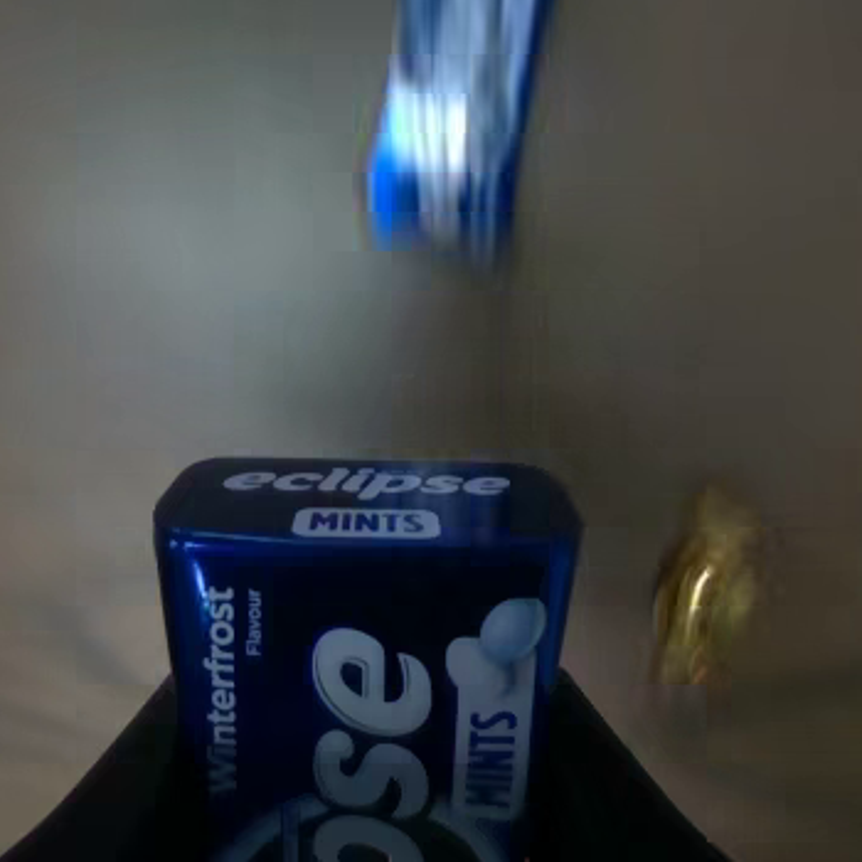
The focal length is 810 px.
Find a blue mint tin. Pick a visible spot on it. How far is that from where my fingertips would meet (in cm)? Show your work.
Where the fingertips would meet: pixel (389, 674), depth: about 9.9 cm
Blue mint tin: pixel (373, 626), depth: about 6.4 cm
Forward = object depth - fingertip depth = 6.4 - 9.9 = -3.5 cm
Right of the fingertips: about -0.1 cm
Down from the fingertips: about -1.5 cm
Total distance = sqrt(forward^2 + right^2 + down^2) = sqrt((-3.5)^2 + (-0.1)^2 + (-1.5)^2) = 3.8 cm
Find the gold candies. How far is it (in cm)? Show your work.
Location: (705, 594)
Opposite edges: (691, 683), (722, 493)
Apparent span = sqrt((722 - 691)^2 + (683 - 493)^2) = 193 px
True span: about 5.9 cm
Distance from the camera = focal length * true span / apparent span = 810 * 5.9 / 193 = 24.8 cm
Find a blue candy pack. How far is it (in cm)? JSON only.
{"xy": [459, 109], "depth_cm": 22.1}
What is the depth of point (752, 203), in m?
0.221
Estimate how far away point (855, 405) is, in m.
0.228
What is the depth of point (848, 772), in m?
0.246
